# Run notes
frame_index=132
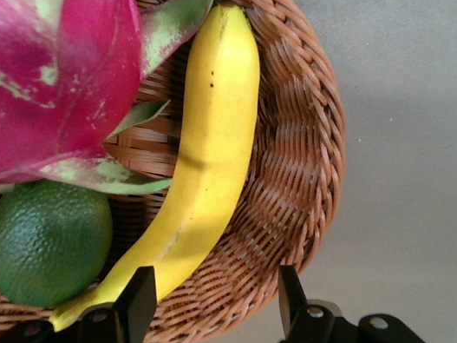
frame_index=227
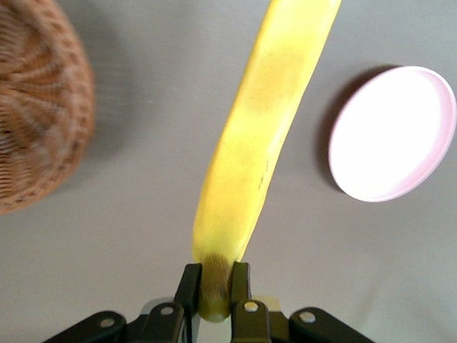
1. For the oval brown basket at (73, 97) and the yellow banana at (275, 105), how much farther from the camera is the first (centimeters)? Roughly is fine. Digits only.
15
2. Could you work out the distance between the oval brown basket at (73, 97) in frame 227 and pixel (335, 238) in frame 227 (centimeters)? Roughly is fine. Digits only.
43
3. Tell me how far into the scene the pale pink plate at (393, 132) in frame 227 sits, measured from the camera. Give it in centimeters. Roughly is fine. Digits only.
46
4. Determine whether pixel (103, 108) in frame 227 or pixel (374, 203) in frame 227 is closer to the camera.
pixel (103, 108) in frame 227
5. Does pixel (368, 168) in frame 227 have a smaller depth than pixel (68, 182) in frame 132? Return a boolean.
false
